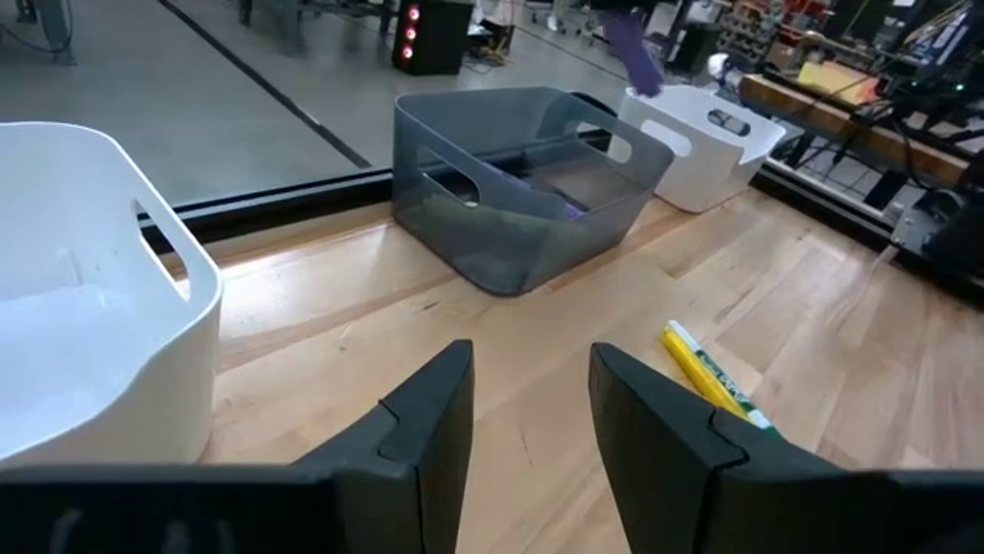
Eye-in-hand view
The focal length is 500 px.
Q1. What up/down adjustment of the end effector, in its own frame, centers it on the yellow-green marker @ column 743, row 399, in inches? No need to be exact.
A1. You'd move 4in down.

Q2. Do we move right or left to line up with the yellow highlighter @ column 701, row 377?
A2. Hmm, right.

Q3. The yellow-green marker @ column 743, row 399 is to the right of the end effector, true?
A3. Yes

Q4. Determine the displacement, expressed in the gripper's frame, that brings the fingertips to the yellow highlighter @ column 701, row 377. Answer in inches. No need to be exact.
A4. Shift 5in right, 4in down and 7in forward.

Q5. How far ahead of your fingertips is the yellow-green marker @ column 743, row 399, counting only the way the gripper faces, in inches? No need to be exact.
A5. 6in or so.

